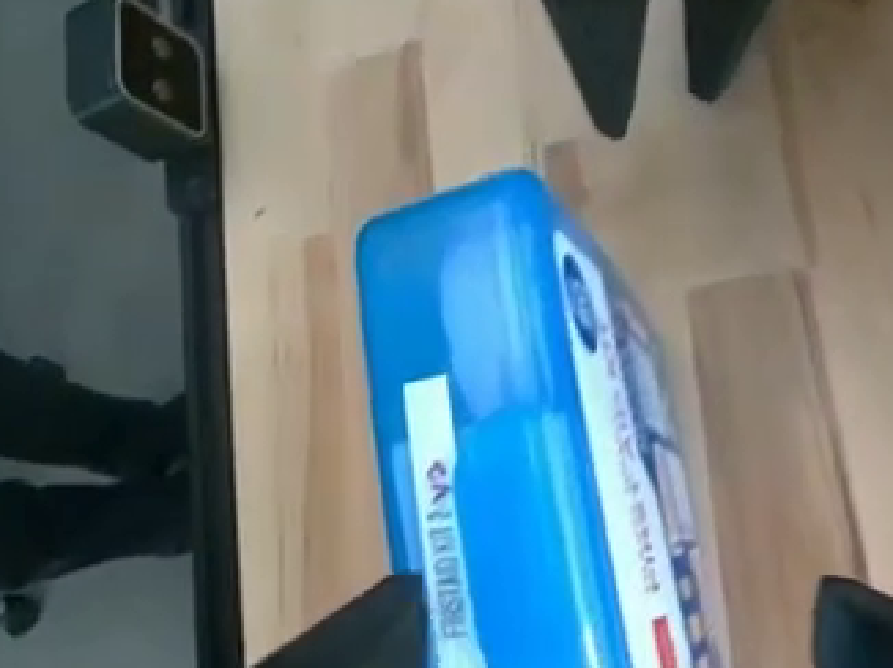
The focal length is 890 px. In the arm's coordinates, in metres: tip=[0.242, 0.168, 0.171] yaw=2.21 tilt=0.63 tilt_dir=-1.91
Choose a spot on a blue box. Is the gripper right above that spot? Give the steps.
Blue box: pixel (560, 592)
Spot straight below the gripper: (804, 597)
Error right in the picture: about -0.027 m
Error up in the picture: about 0.001 m
Picture right, in the arm's axes = (cos(yaw), sin(yaw)) = (cos(2.21), sin(2.21)) = (-0.597, 0.803)
Picture up, in the arm's axes = (-sin(yaw), cos(yaw)) = (-0.803, -0.597)
Move = error right * picture right + error up * picture up = -0.027 * (-0.597, 0.803) + 0.001 * (-0.803, -0.597) = (0.015, -0.022) m
New position = tip + move = (0.242, 0.168) + (0.015, -0.022) = (0.257, 0.146) m
Distance to move = sqrt(0.015^2 + (-0.022)^2) = 0.027 m
Lined up (within 0.02 m)? 0.027 >= 0.02, so no
